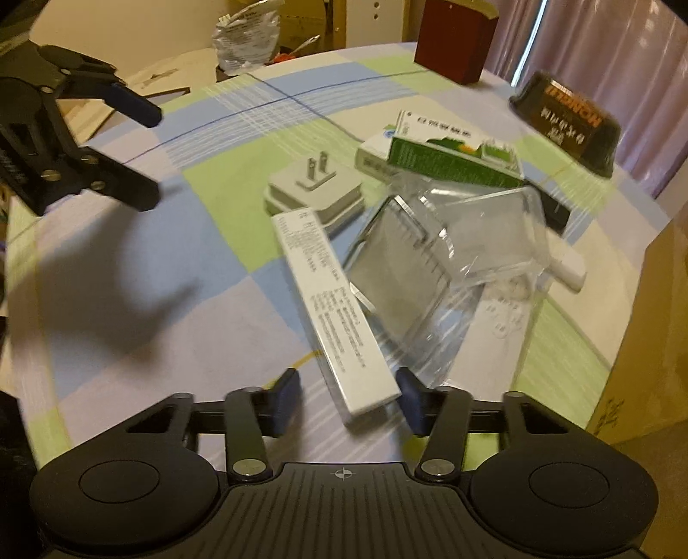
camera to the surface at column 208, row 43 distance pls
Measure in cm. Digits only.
115.7

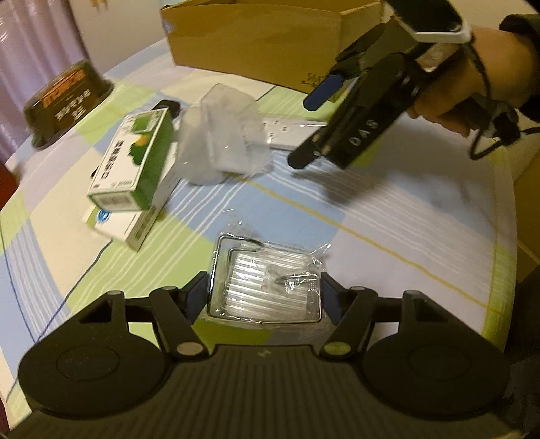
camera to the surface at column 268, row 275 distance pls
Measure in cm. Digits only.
14.8

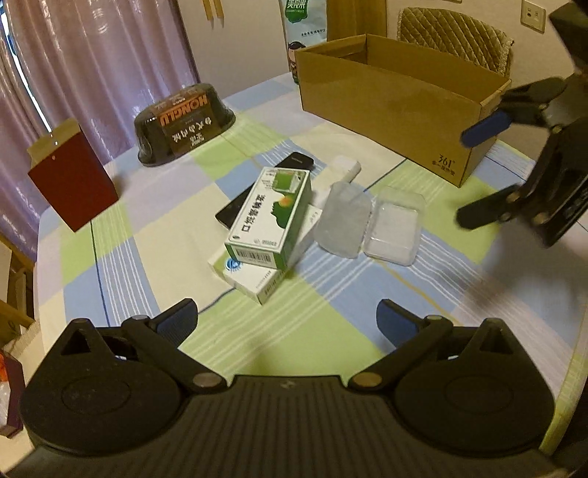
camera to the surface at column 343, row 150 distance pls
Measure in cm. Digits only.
40.3

